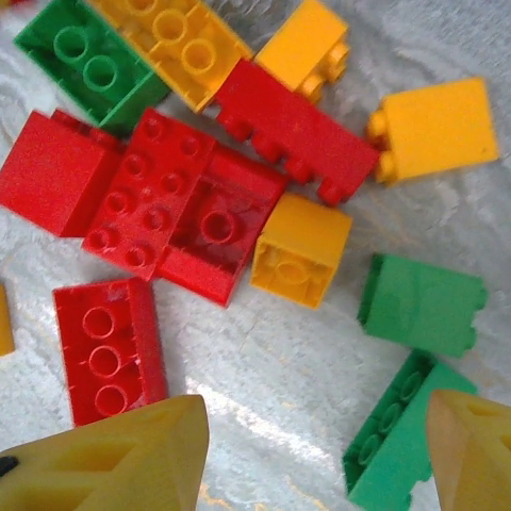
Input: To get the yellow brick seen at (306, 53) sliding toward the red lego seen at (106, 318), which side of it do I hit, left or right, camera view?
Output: right
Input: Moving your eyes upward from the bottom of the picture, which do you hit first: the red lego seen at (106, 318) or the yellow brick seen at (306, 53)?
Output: the red lego
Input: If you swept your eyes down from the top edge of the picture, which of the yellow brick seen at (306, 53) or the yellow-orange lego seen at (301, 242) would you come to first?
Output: the yellow brick
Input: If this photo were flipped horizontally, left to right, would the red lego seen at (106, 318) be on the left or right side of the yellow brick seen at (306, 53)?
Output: right
